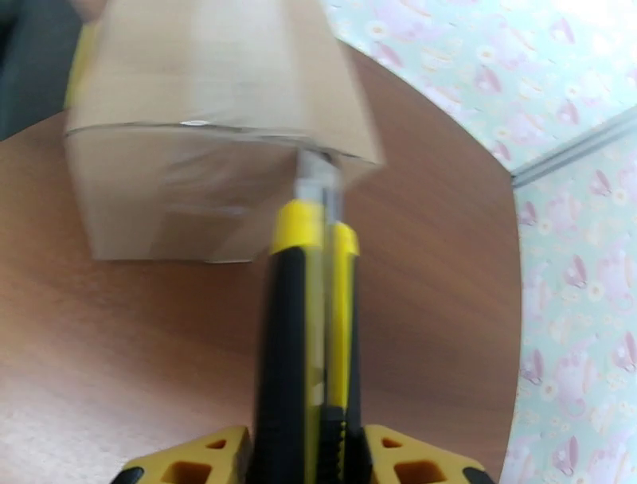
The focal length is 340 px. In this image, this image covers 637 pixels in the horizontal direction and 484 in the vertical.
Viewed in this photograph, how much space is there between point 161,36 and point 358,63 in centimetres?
40.9

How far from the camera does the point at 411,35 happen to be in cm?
42.4

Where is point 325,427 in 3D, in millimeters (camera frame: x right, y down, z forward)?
(4, 36, 68)

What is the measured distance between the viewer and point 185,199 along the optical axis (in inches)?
6.03

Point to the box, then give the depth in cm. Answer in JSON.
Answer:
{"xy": [206, 119], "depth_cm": 10.7}

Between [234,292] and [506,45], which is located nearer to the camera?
[234,292]

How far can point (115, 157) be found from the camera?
4.23 inches

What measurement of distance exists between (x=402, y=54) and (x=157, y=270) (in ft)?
1.674

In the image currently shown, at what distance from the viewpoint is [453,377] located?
1.161 feet

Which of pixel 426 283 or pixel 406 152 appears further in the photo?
pixel 406 152

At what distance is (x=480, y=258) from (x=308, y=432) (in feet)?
1.477

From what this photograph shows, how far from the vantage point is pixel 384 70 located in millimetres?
456

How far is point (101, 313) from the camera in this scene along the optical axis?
0.209 meters

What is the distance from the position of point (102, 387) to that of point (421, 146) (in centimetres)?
47.1

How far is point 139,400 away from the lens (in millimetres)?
207

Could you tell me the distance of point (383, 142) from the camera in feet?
1.303

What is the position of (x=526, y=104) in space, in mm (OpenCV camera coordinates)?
(414, -303, 461)

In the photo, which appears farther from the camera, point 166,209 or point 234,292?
point 234,292
